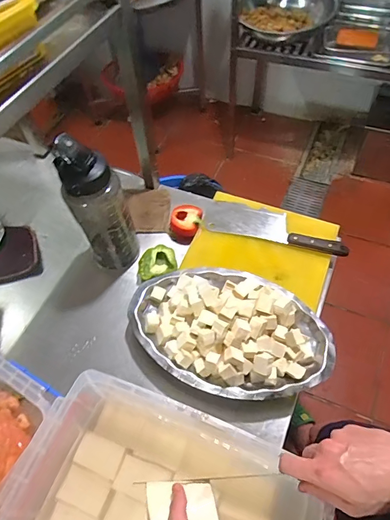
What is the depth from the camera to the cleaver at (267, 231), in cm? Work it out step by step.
Edges: (202, 218), (347, 247)
Real size across the view ≈ 33.2 cm
Size in pixels = sqrt((347 - 202)^2 + (247 - 218)^2) = 148 px
Focal length ≈ 370 px
Distance from the camera = focal length * real size / size in pixels = 370 * 33.2 / 148 = 83.0 cm
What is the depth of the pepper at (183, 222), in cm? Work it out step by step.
Edges: (185, 204), (185, 244)
Real size across the view ≈ 9.3 cm
Size in pixels = 244 - 204 = 40 px
Distance from the camera = focal length * real size / size in pixels = 370 * 9.3 / 40 = 86.0 cm
